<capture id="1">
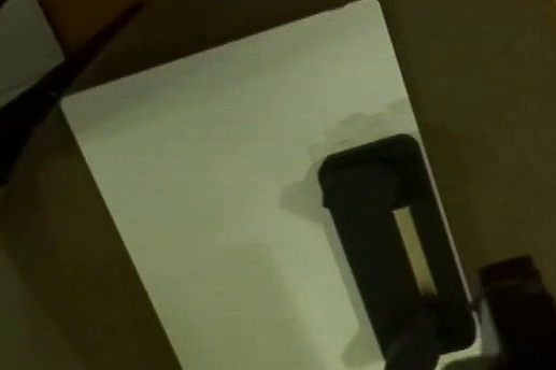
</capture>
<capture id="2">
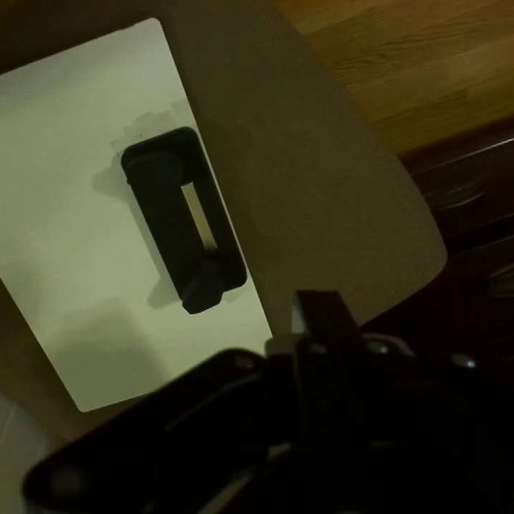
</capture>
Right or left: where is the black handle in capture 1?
right

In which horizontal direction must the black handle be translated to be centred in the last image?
right

